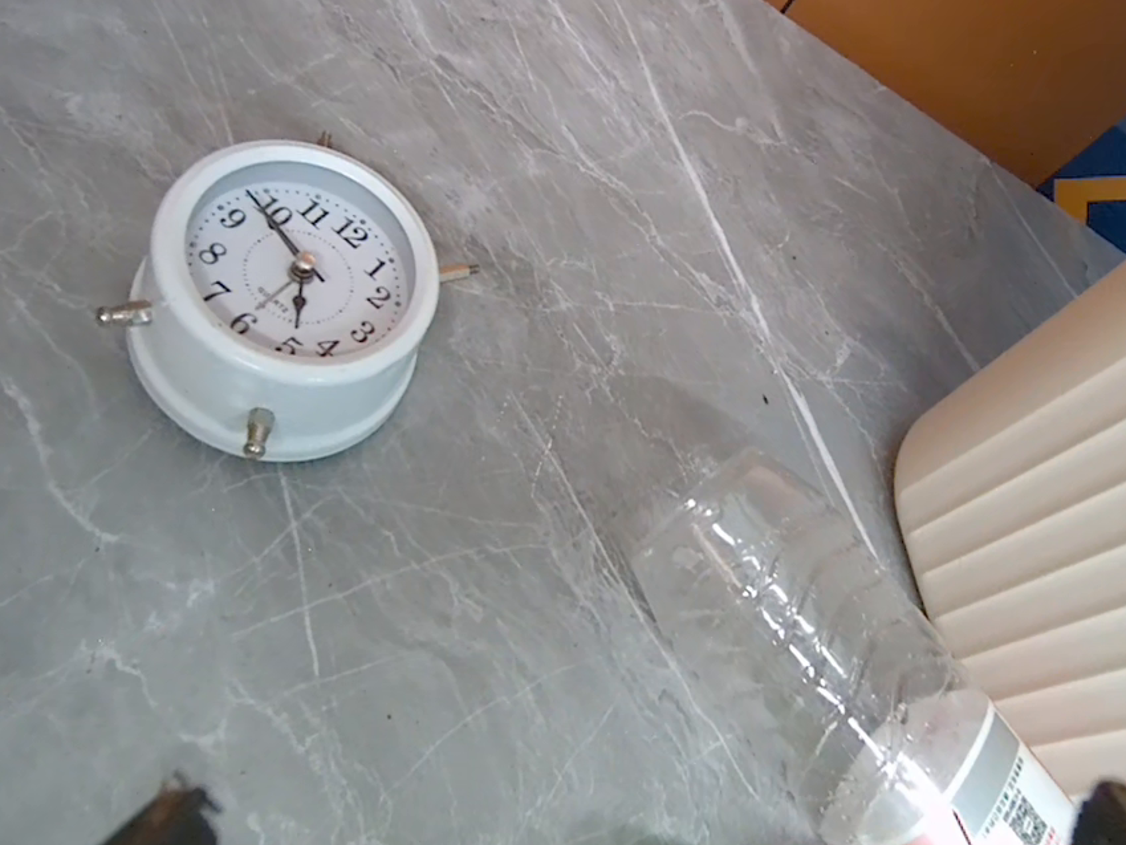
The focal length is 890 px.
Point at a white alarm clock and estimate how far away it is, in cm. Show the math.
Pixel: (285, 292)
Opposite edges: (200, 438), (360, 163)
Apparent size = sqrt((360 - 200)^2 + (438 - 163)^2) = 318 px
True size ≈ 9.2 cm
Depth = focal length * true size / apparent size = 890 * 9.2 / 318 = 25.7 cm
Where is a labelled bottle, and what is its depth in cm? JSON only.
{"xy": [799, 634], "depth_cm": 27.4}
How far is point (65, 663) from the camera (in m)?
0.232
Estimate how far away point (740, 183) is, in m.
0.440
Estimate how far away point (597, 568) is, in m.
0.314
